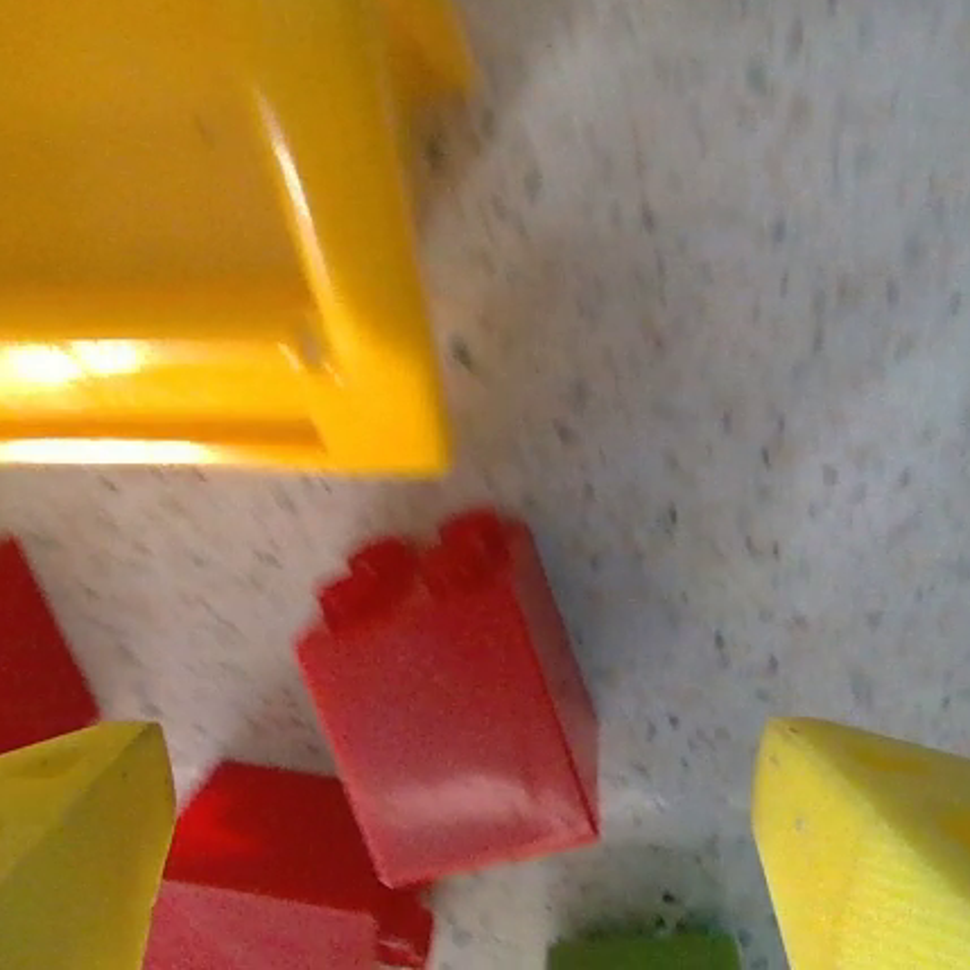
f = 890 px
Within 2.9 centimeters, is the end effector aimed at the red brick @ (455, 699)?
Yes.
The red brick @ (455, 699): how far in front of the fingers, along the direction the hand points in cm? A rough figure will do.
2 centimeters.
